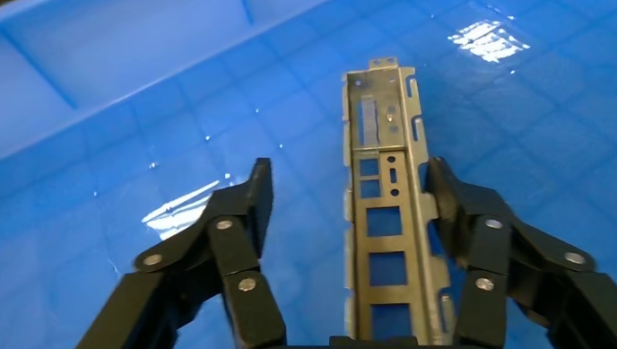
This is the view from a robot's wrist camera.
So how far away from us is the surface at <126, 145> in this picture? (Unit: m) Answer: 0.236
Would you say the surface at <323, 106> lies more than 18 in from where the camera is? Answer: No.
